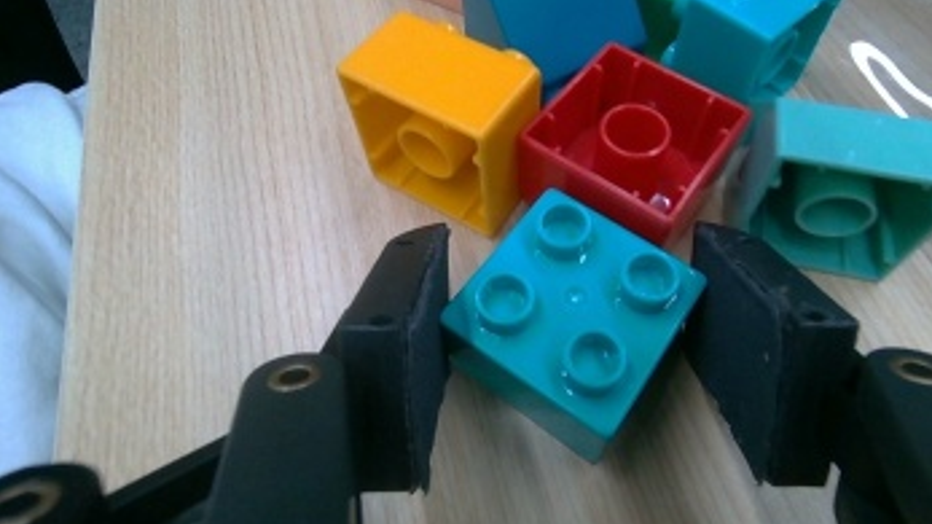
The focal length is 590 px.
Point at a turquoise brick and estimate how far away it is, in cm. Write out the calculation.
Position in the image: (565, 315)
Endpoints: (486, 262), (651, 372)
Span in the image = sqrt((651 - 486)**2 + (372 - 262)**2) = 198 px
Physical span ~ 2.6 cm
Distance from the camera = focal length * physical span / span in the image = 590 * 2.6 / 198 = 7.7 cm
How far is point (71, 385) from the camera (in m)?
0.106
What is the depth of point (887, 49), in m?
0.148
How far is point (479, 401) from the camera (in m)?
0.103
